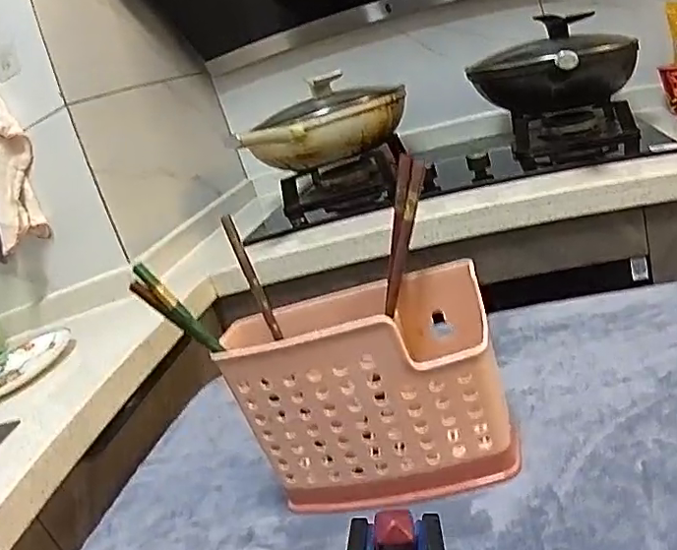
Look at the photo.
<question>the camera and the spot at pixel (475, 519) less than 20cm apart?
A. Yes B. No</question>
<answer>B</answer>
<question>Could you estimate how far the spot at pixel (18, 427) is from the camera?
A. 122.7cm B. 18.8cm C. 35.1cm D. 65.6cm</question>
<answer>D</answer>
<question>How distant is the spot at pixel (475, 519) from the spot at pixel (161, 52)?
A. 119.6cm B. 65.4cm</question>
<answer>A</answer>
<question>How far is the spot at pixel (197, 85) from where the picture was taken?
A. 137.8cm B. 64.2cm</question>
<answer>A</answer>
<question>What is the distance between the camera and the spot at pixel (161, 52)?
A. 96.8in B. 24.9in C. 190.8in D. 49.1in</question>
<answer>D</answer>
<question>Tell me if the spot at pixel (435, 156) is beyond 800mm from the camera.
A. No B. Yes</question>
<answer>B</answer>
